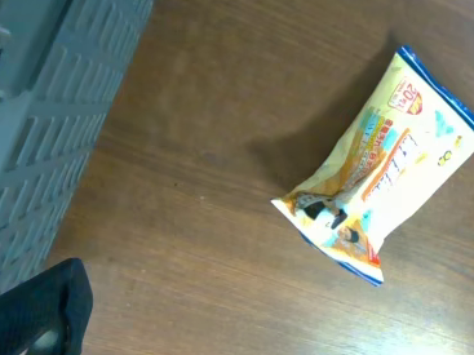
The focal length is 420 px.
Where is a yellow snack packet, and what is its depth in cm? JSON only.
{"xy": [415, 134], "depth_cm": 41.4}
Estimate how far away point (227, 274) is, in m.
0.425
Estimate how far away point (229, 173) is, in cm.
42.4
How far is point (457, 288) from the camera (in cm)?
46.2
